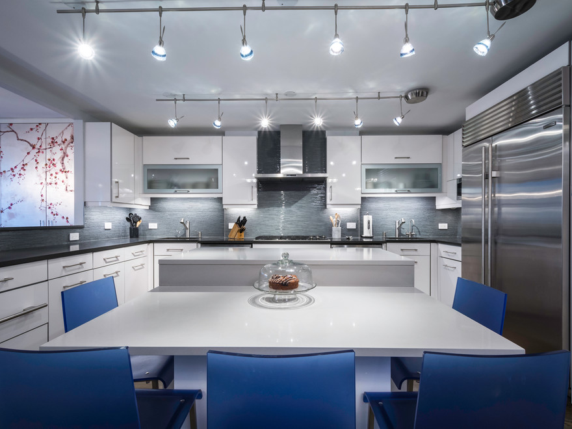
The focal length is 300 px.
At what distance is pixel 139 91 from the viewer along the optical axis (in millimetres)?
2799

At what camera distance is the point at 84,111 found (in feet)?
11.1

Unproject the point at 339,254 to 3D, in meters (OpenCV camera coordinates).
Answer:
(0.40, 0.30, 2.24)

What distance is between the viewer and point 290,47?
208 centimetres

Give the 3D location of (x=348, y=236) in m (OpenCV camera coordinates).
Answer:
(0.89, 0.31, 4.22)

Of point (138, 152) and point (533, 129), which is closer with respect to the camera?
point (533, 129)

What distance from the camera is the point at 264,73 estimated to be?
2.46 m

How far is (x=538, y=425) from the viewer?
70cm

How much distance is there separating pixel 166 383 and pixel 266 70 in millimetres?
2225

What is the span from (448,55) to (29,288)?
11.1ft

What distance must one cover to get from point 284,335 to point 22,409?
67 centimetres

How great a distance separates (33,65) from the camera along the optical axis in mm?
2340

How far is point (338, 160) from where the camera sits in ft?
13.0

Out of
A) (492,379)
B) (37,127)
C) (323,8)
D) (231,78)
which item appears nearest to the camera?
(492,379)

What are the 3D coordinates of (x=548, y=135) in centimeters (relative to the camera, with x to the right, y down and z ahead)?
(169, -51, 192)

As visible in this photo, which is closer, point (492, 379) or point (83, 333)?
point (492, 379)

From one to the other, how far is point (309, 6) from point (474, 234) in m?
2.27

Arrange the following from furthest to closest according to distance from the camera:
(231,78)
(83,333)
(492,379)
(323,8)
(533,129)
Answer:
(231,78)
(533,129)
(323,8)
(83,333)
(492,379)

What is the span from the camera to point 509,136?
225cm

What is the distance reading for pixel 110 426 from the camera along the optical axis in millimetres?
731

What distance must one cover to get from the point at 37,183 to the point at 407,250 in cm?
461

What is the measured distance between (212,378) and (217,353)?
0.06m

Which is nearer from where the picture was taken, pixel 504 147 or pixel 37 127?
pixel 504 147
